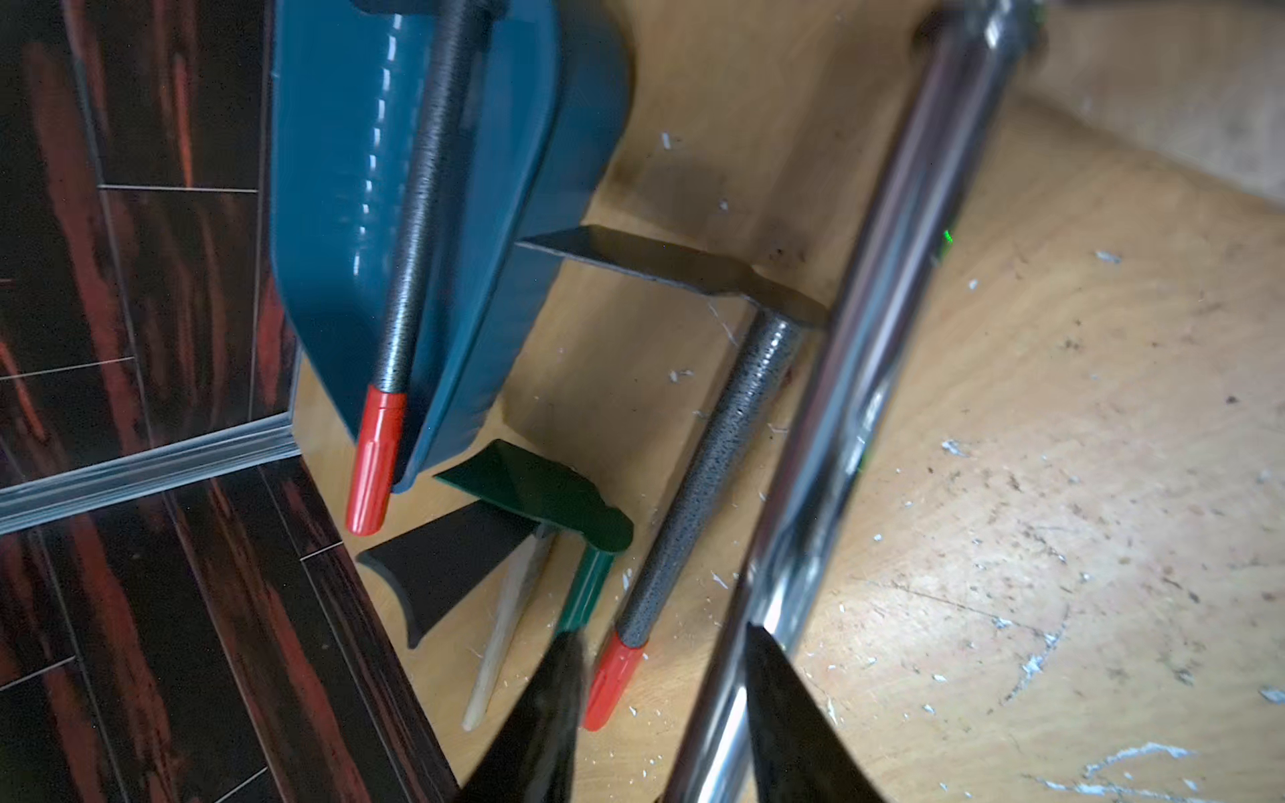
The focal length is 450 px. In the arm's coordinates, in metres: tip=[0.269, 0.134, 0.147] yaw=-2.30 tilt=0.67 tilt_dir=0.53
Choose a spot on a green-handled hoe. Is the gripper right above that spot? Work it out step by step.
Green-handled hoe: at (550, 493)
Spot straight below the gripper: (739, 560)
Gap right in the picture ≈ -0.170 m
Gap up in the picture ≈ -0.063 m (measured parallel to the ground, though from here the point appears above the landing spot)
Picture right, in the arm's axes = (cos(yaw), sin(yaw)) = (cos(-2.30), sin(-2.30)) = (-0.666, -0.746)
Picture up, in the arm's axes = (-sin(yaw), cos(yaw)) = (0.746, -0.666)
Move = gap right × picture right + gap up × picture up = -0.170 × (-0.666, -0.746) + (-0.063) × (0.746, -0.666) = (0.066, 0.169) m
Target = tip + move = (0.269, 0.134) + (0.066, 0.169) = (0.335, 0.303) m
Distance to move = √(0.066² + 0.169²) = 0.181 m
Lined up (within 0.02 m)? 0.181 ≥ 0.02, so no
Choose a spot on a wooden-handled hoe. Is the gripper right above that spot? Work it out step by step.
Wooden-handled hoe: at (446, 563)
Spot straight below the gripper: (739, 560)
Gap right in the picture ≈ -0.186 m
Gap up in the picture ≈ -0.084 m
Picture right, in the arm's axes = (cos(yaw), sin(yaw)) = (cos(-2.30), sin(-2.30)) = (-0.666, -0.746)
Picture up, in the arm's axes = (-sin(yaw), cos(yaw)) = (0.746, -0.666)
Move = gap right × picture right + gap up × picture up = -0.186 × (-0.666, -0.746) + (-0.084) × (0.746, -0.666) = (0.061, 0.195) m
Target = tip + move = (0.269, 0.134) + (0.061, 0.195) = (0.330, 0.329) m
Distance to move = √(0.061² + 0.195²) = 0.204 m
Lined up (within 0.02 m)? 0.204 ≥ 0.02, so no
